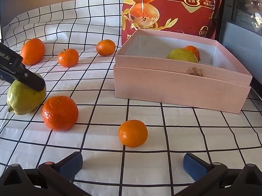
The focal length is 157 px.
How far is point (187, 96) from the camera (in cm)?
21.0
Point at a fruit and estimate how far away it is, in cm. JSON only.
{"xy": [23, 98], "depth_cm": 17.6}
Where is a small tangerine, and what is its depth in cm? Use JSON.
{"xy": [133, 133], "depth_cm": 15.4}
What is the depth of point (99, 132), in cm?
18.4
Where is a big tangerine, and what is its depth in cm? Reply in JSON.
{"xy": [60, 113], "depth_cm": 16.5}
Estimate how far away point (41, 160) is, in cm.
15.0
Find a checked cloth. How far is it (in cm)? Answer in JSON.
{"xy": [172, 135], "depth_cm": 18.0}
